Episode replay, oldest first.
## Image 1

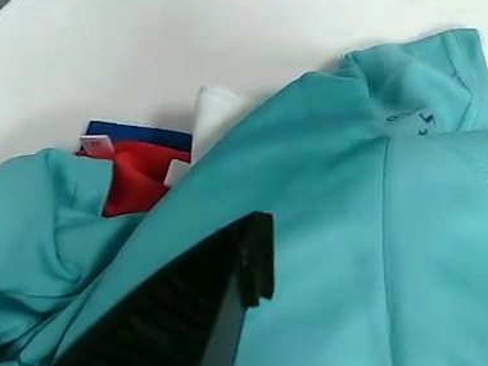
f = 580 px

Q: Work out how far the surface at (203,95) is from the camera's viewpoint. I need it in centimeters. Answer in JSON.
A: {"answer_cm": 28.1}
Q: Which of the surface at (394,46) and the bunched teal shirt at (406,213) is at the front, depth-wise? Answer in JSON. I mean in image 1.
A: {"answer": "bunched teal shirt at (406,213)"}
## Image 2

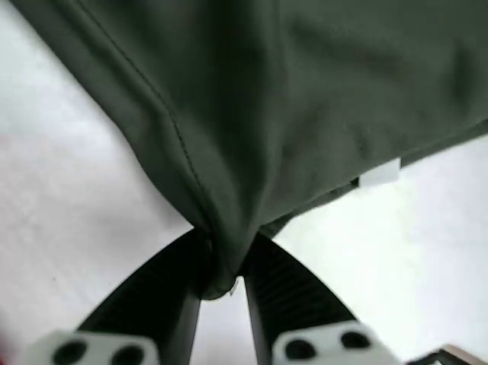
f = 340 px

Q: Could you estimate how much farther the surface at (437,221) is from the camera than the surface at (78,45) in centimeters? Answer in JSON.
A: {"answer_cm": 2.9}
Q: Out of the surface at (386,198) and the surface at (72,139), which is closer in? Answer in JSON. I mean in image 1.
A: {"answer": "surface at (386,198)"}
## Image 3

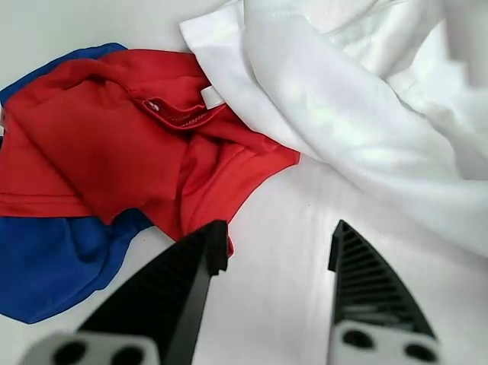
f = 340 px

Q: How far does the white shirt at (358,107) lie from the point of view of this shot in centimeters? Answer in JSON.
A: {"answer_cm": 24.2}
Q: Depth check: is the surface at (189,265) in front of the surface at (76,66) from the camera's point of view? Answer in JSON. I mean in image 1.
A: {"answer": true}
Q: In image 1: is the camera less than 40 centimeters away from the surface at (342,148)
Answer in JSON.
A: {"answer": true}
